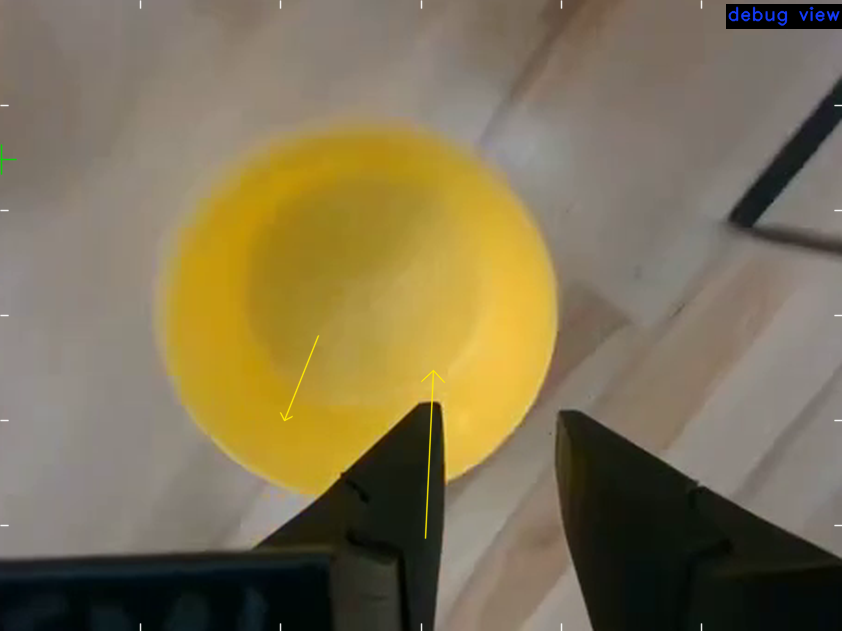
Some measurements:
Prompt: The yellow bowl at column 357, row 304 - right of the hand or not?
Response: No

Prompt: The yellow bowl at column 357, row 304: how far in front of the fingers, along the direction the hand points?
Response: 11.6 centimetres

